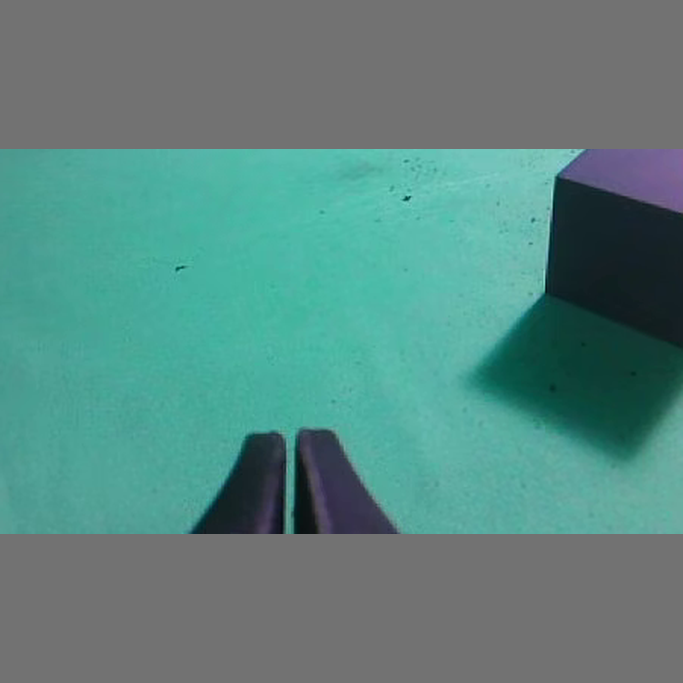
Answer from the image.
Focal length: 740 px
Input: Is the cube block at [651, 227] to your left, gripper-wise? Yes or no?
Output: No
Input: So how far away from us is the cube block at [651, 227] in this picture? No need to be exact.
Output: 270 mm
